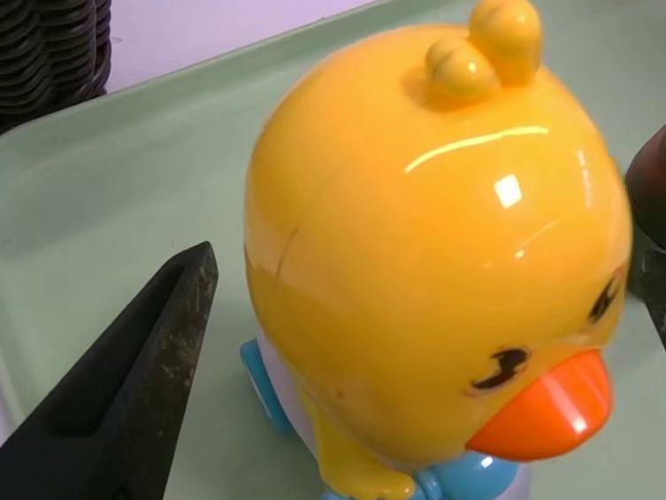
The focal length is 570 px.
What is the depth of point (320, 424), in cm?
10.4
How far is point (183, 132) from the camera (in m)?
0.21
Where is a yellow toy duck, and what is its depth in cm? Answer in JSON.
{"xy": [436, 251], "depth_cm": 5.7}
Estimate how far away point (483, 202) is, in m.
0.06
